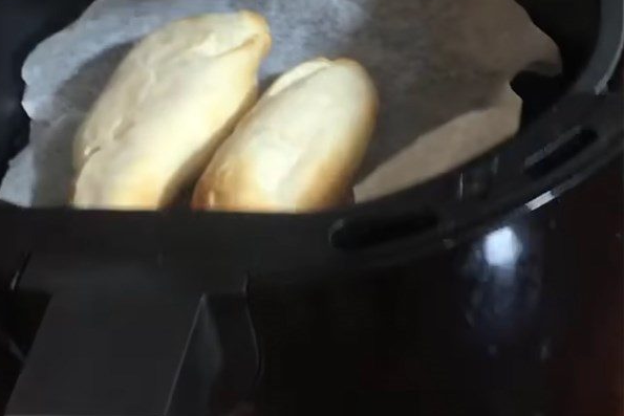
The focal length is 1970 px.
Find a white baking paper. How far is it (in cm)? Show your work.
Location: (381, 28)
Endpoints: (24, 70), (557, 49)
Size in the image = sqrt((557 - 24)^2 + (70 - 49)^2) = 533 px
True size ≈ 18.1 cm
Depth = focal length * true size / size in the image = 1970 * 18.1 / 533 = 66.9 cm
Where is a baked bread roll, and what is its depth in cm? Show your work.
Location: (169, 110)
Endpoints: (81, 206), (255, 14)
Size in the image = sqrt((255 - 81)^2 + (206 - 14)^2) = 259 px
True size ≈ 8.2 cm
Depth = focal length * true size / size in the image = 1970 * 8.2 / 259 = 62.4 cm
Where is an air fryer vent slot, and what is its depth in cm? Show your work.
Location: (380, 230)
Endpoints: (329, 239), (437, 219)
Size in the image = sqrt((437 - 329)^2 + (239 - 219)^2) = 110 px
True size ≈ 2.8 cm
Depth = focal length * true size / size in the image = 1970 * 2.8 / 110 = 50.1 cm
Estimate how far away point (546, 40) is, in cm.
63.2
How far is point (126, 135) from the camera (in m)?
0.606
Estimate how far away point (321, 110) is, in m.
0.608
